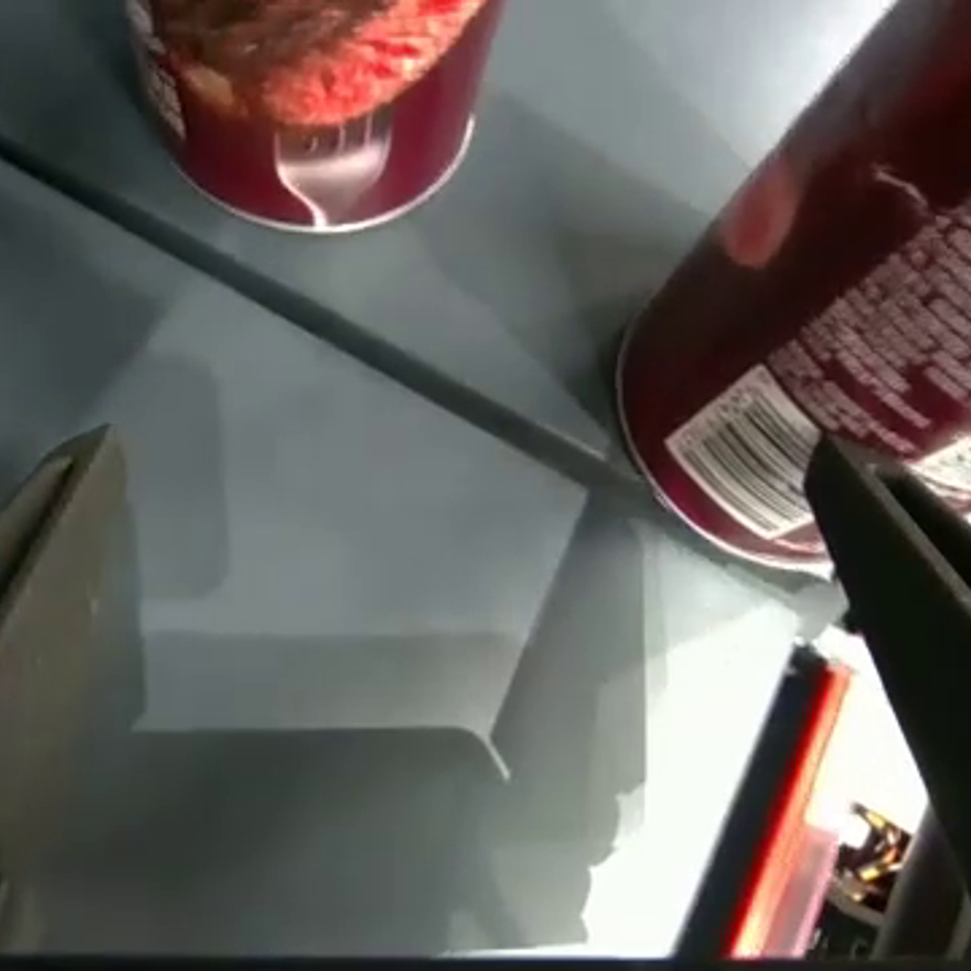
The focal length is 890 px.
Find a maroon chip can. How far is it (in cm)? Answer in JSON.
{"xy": [314, 93], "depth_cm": 14.3}
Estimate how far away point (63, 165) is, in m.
0.18
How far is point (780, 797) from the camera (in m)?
0.16
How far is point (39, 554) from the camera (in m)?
0.10
